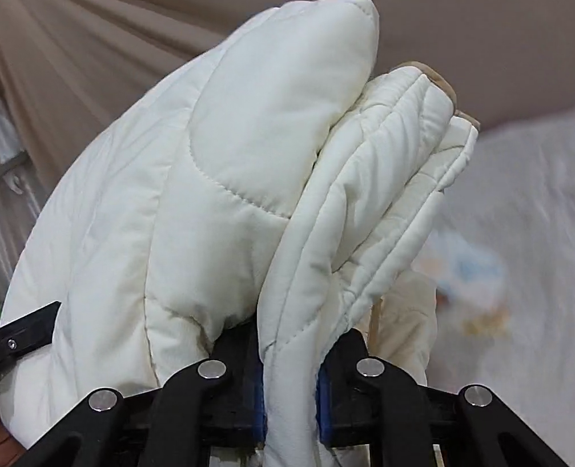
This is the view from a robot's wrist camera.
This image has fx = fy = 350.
[request] Point (93,1) or point (170,351), which one's closer? Use a full sentence.
[reply] Of point (170,351) and point (93,1), the lower depth value goes to point (170,351).
[request] Point (424,7) or point (95,398), which one's closer? Use a full sentence.
[reply] Of point (95,398) and point (424,7), the lower depth value goes to point (95,398).
[request] Point (246,245) or point (459,87), which one's closer? Use a full sentence.
[reply] Of point (459,87) and point (246,245), the lower depth value goes to point (246,245).
[request] How far off is point (246,245) from point (459,87)? Use a full sentence.
[reply] The actual distance between point (459,87) and point (246,245) is close to 552 mm.
[request] If I'm looking through this camera, how far away is point (509,77)? Use a full sentence.
[reply] By my estimate, point (509,77) is 449 mm from the camera.
